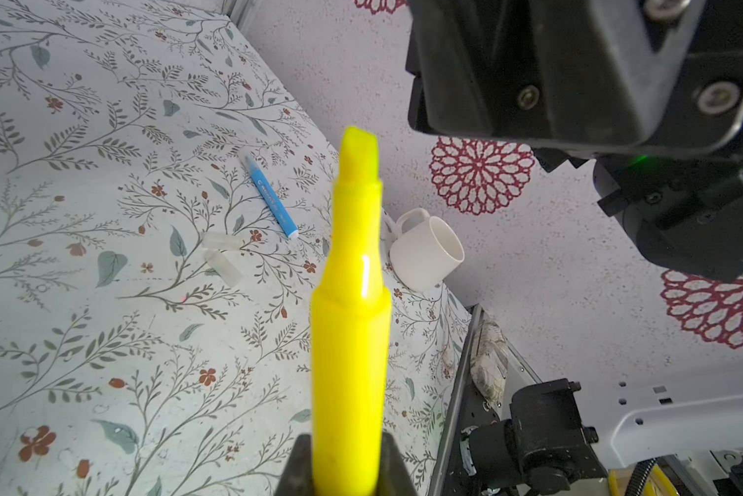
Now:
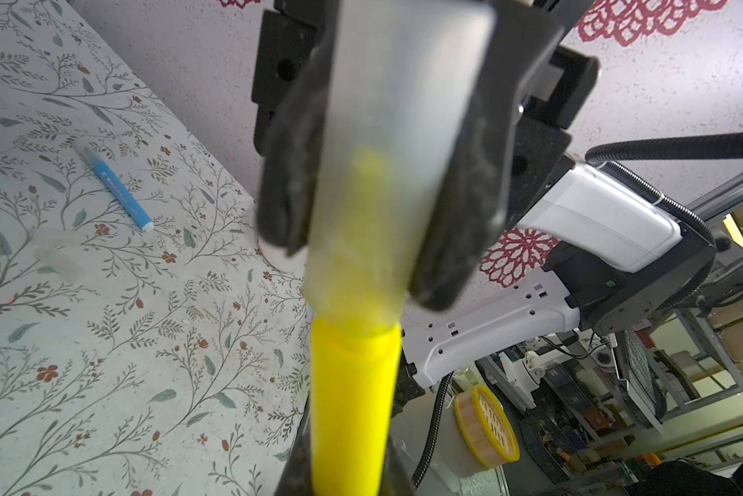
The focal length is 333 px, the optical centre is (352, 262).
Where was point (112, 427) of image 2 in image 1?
[257, 443]
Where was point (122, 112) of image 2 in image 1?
[275, 124]
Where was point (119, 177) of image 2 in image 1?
[271, 185]
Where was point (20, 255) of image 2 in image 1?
[192, 257]
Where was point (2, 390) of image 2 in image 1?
[172, 389]
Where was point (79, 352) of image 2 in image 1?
[233, 358]
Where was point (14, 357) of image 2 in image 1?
[182, 356]
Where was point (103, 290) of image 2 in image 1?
[254, 296]
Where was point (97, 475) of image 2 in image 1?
[243, 495]
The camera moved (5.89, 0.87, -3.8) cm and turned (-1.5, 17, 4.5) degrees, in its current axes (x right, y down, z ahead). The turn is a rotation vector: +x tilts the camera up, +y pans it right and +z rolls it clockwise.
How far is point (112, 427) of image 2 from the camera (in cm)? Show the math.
Match in image 1: (257, 443)
Lens distortion: small, but non-square pixels can throw off triangulation
Estimated depth ≈ 27.7 cm
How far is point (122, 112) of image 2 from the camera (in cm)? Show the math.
Match in image 1: (275, 124)
Lens distortion: small, but non-square pixels can throw off triangulation
Estimated depth ≈ 49.5 cm
